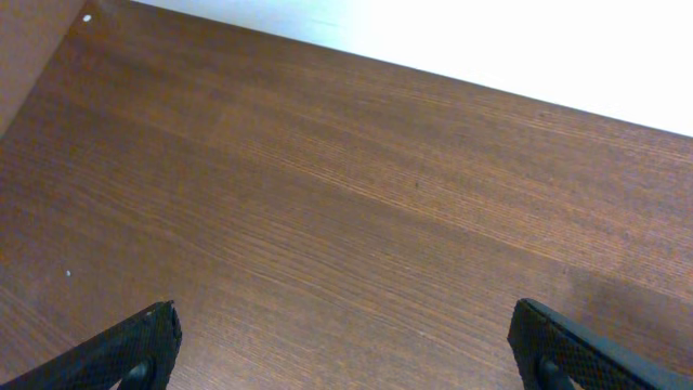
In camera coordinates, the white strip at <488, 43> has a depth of 31 centimetres.
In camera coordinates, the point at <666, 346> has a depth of 28 centimetres.
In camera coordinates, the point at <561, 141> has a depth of 34 centimetres.
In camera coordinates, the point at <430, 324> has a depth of 31 centimetres.
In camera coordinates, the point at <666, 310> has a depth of 29 centimetres.
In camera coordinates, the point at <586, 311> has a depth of 30 centimetres.
